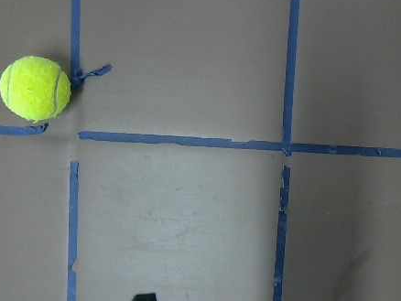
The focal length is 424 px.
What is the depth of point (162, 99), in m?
0.47
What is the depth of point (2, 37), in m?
0.47
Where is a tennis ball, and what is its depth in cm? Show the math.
Position in the image: (33, 89)
Edge pixels: (12, 111), (58, 65)
Size in the image = sqrt((58 - 12)**2 + (111 - 65)**2) = 65 px
Actual size ~ 6.4 cm
Depth = focal length * actual size / size in the image = 424 * 6.4 / 65 = 41.7 cm
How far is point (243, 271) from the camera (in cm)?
49.2
